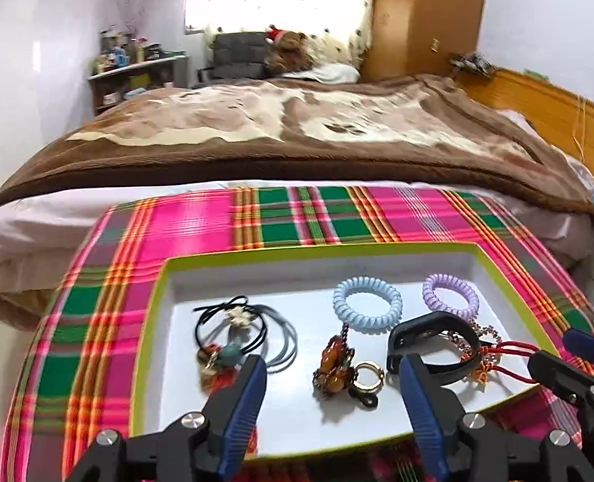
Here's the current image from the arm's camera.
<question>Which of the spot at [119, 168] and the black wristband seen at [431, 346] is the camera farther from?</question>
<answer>spot at [119, 168]</answer>
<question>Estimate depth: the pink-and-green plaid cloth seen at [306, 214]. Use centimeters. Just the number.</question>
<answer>34.5</answer>
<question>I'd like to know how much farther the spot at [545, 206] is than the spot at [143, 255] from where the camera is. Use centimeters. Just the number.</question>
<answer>28.8</answer>
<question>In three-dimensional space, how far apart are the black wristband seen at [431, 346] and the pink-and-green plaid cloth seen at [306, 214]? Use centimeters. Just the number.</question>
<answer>20.0</answer>
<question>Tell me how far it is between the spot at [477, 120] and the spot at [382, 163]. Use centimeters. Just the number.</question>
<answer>94.8</answer>
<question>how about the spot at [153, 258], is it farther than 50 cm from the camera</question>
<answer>No</answer>
